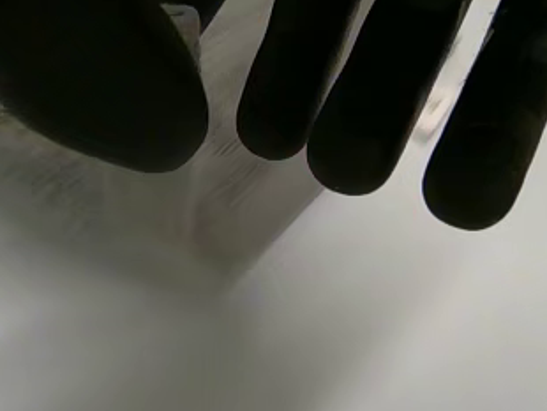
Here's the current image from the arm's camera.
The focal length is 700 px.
In camera coordinates, point (x=173, y=323) has a depth of 252 mm.
Looking through the camera, point (x=429, y=263) is about 317 mm away.
Point (x=528, y=251) and point (x=295, y=291) differ in depth, and the closer of them is point (x=295, y=291).
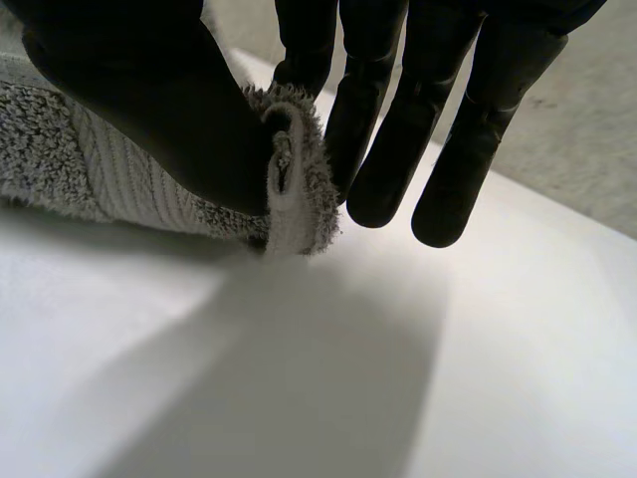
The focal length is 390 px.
In camera coordinates, point (x=602, y=23) has a depth of 470 mm.
Looking through the camera, point (x=531, y=140) is about 544 mm away.
Point (x=634, y=297) and point (x=581, y=61) differ in depth, and the closer of them is point (x=634, y=297).
